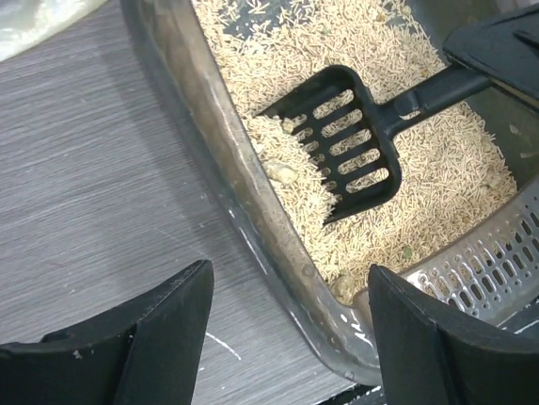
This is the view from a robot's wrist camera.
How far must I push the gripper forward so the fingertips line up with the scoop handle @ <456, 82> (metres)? About 0.120 m, forward only.
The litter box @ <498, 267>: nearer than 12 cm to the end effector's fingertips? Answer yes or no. no
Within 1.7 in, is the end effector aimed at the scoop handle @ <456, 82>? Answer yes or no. no
